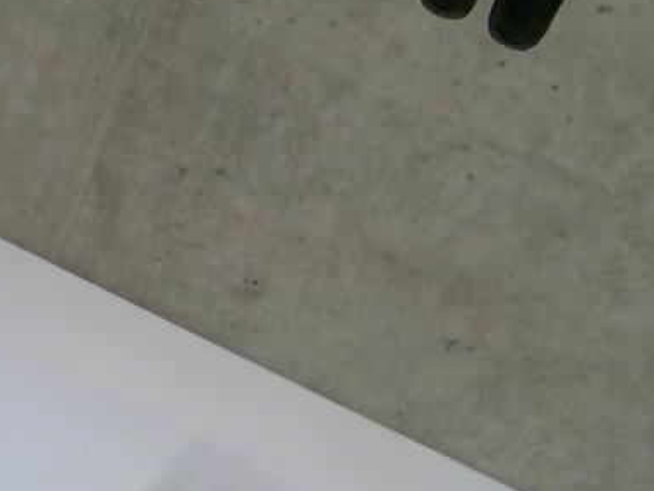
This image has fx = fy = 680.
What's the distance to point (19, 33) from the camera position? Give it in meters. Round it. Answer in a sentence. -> The camera sees point (19, 33) at a depth of 0.66m.
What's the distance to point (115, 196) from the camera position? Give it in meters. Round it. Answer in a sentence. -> The camera sees point (115, 196) at a depth of 0.69m.
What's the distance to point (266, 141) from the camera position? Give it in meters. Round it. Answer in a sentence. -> The camera sees point (266, 141) at a depth of 0.66m.
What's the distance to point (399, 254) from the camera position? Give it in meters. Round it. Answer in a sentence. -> The camera sees point (399, 254) at a depth of 0.67m.
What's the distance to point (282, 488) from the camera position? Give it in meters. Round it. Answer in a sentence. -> The camera sees point (282, 488) at a depth of 0.52m.
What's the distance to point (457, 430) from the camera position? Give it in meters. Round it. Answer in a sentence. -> The camera sees point (457, 430) at a depth of 0.71m.
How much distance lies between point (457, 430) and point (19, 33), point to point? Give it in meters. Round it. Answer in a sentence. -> Measured in 3D, the distance from point (457, 430) to point (19, 33) is 0.60m.
